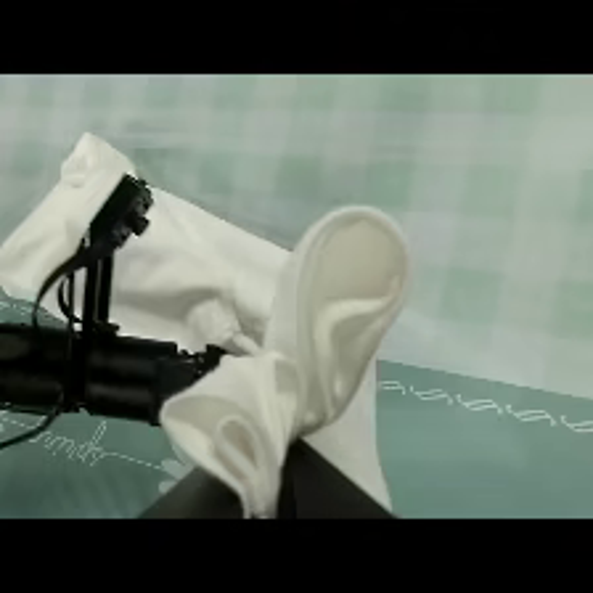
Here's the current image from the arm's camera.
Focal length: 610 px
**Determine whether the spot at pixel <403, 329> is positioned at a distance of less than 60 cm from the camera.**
Yes.

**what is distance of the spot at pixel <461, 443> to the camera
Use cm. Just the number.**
44.2

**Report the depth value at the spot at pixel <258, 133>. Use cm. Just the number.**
54.4

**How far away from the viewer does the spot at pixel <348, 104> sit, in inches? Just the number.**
20.1

